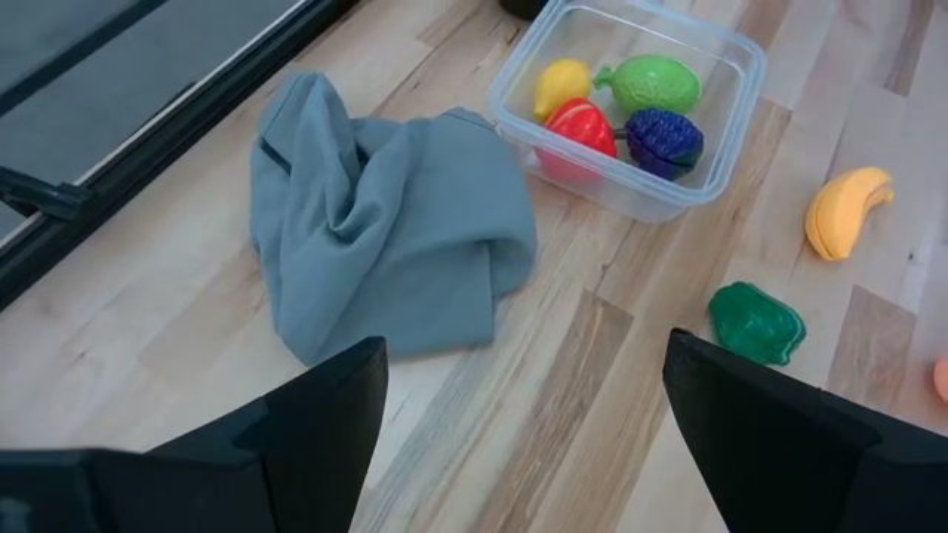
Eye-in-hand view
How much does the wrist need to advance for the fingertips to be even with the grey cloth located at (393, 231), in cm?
19.0 centimetres
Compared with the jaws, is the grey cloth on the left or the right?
left
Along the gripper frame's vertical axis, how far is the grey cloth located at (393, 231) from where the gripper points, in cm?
2.3 centimetres down
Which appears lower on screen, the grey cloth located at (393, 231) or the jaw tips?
the jaw tips
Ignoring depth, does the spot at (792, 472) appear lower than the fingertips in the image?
yes
